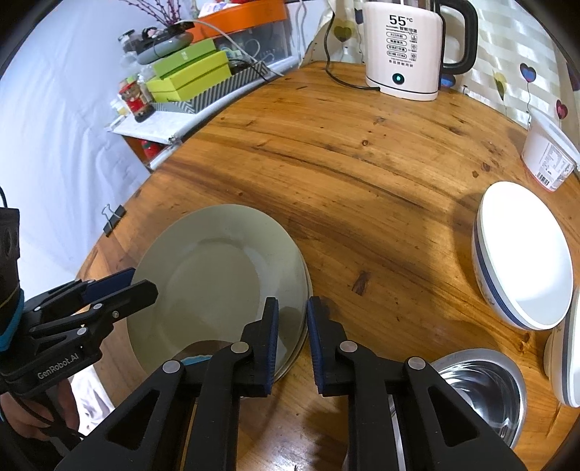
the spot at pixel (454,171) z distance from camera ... 19 centimeters.
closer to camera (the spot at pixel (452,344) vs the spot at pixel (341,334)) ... The spot at pixel (341,334).
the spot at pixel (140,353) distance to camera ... 13 centimeters.
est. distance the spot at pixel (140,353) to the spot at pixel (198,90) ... 51 centimeters.
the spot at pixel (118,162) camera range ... 77 centimeters.
